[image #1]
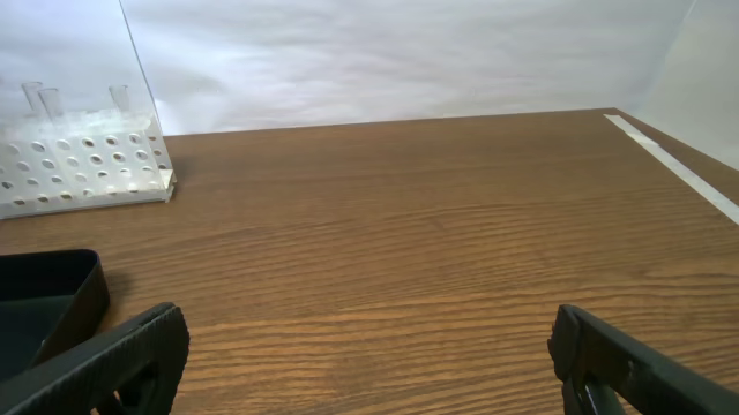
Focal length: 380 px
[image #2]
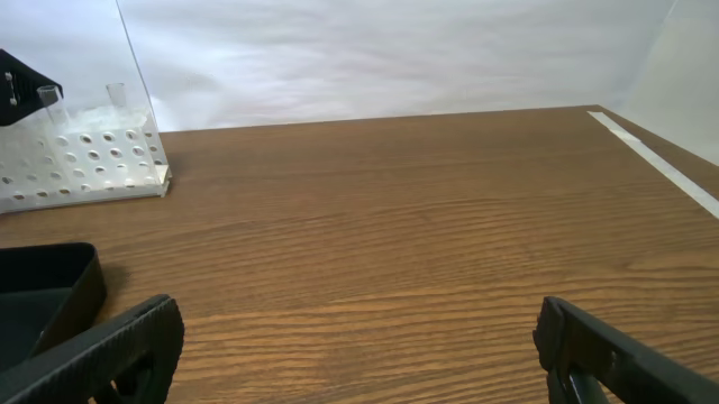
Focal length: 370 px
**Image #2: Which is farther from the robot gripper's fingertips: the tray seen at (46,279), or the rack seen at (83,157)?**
rack

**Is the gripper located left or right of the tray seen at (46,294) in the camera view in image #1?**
right

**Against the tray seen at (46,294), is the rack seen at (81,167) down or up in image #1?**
up

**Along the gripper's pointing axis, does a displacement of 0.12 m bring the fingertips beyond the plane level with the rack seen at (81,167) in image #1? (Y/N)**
N

